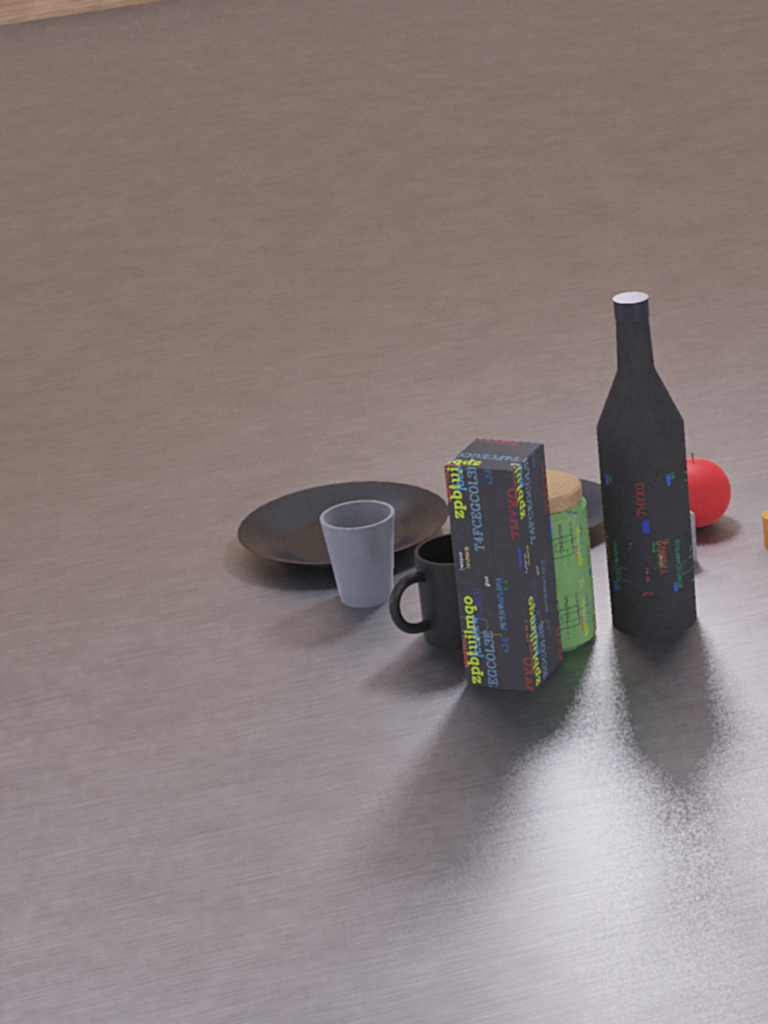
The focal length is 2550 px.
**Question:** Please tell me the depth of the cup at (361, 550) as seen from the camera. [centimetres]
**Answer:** 234 cm

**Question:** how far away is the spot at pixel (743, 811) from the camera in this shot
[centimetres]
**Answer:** 194 cm

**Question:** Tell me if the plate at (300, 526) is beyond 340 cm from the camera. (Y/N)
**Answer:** N

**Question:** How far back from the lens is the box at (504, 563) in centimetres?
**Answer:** 213 cm

